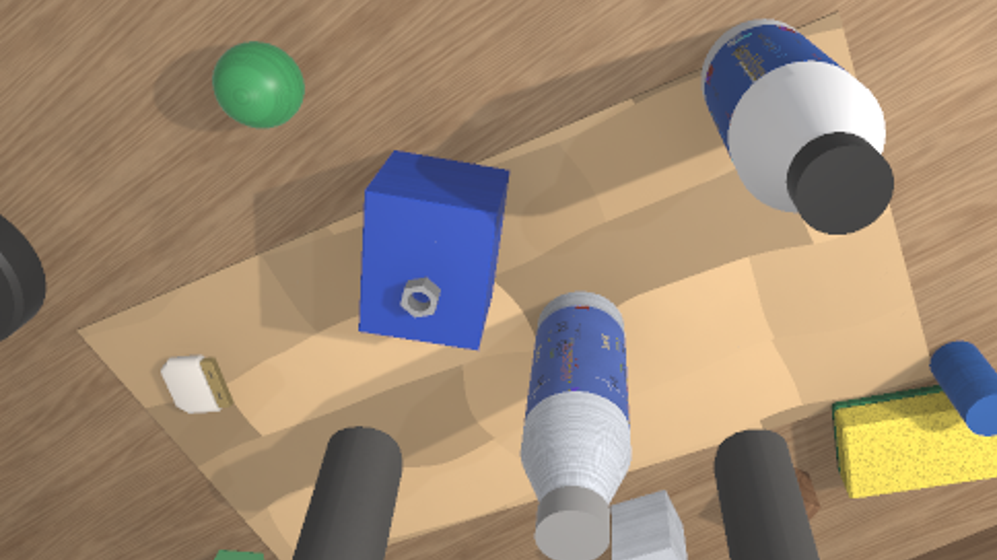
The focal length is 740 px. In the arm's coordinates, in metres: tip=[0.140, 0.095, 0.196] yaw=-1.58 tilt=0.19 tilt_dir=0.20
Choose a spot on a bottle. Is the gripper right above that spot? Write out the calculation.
Bottle: at (798, 126)
Spot straight below the gripper: (583, 97)
Error right in the picture ~ 0.072 m
Error up in the picture ~ 0.026 m, after correcting for the viewing angle (in raw pixels, the point is below the landing spot)
Picture right, in the arm's axes = (cos(yaw), sin(yaw)) = (cos(-1.58), sin(-1.58)) = (-0.009, -1.000)
Picture up, in the arm's axes = (-sin(yaw), cos(yaw)) = (1.000, -0.009)
Move = error right * picture right + error up * picture up = 0.072 * (-0.009, -1.000) + 0.026 * (1.000, -0.009) = (0.025, -0.072) m
Goal = tip + move = (0.140, 0.095) + (0.025, -0.072) = (0.165, 0.023) m
Distance to move = sqrt(0.025**2 + (-0.072)**2) = 0.076 m
Lined up (within 0.02 m)? 0.076 >= 0.02, so no
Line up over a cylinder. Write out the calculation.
Cylinder: at (975, 390)
Spot straight below the gripper: (583, 97)
Error right in the picture ~ 0.210 m
Error up in the picture ~ -0.139 m
Picture right, in the arm's axes = (cos(yaw), sin(yaw)) = (cos(-1.58), sin(-1.58)) = (-0.009, -1.000)
Picture up, in the arm's axes = (-sin(yaw), cos(yaw)) = (1.000, -0.009)
Move = error right * picture right + error up * picture up = 0.210 * (-0.009, -1.000) + (-0.139) * (1.000, -0.009) = (-0.141, -0.209) m
Goal = tip + move = (0.140, 0.095) + (-0.141, -0.209) = (-0.001, -0.114) m
Distance to move = sqrt((-0.141)**2 + (-0.209)**2) = 0.252 m
Lined up before moving (within 0.02 m)? 0.252 >= 0.02, so no
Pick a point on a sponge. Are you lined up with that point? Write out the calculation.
Sponge: at (909, 443)
Spot straight below the gripper: (583, 97)
Error right in the picture ~ 0.194 m
Error up in the picture ~ -0.190 m
Picture right, in the arm's axes = (cos(yaw), sin(yaw)) = (cos(-1.58), sin(-1.58)) = (-0.009, -1.000)
Picture up, in the arm's axes = (-sin(yaw), cos(yaw)) = (1.000, -0.009)
Move = error right * picture right + error up * picture up = 0.194 * (-0.009, -1.000) + (-0.190) * (1.000, -0.009) = (-0.192, -0.192) m
Goal = tip + move = (0.140, 0.095) + (-0.192, -0.192) = (-0.052, -0.097) m
Distance to move = sqrt((-0.192)**2 + (-0.192)**2) = 0.272 m
Lined up (within 0.02 m)? 0.272 >= 0.02, so no
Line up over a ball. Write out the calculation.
Ball: at (258, 85)
Spot straight below the gripper: (583, 97)
Error right in the picture ~ -0.145 m
Error up in the picture ~ 0.011 m
Picture right, in the arm's axes = (cos(yaw), sin(yaw)) = (cos(-1.58), sin(-1.58)) = (-0.009, -1.000)
Picture up, in the arm's axes = (-sin(yaw), cos(yaw)) = (1.000, -0.009)
Move = error right * picture right + error up * picture up = -0.145 * (-0.009, -1.000) + 0.011 * (1.000, -0.009) = (0.012, 0.145) m
Goal = tip + move = (0.140, 0.095) + (0.012, 0.145) = (0.152, 0.240) m
Distance to move = sqrt(0.012**2 + 0.145**2) = 0.145 m
Lined up before moving (within 0.02 m)? 0.145 >= 0.02, so no
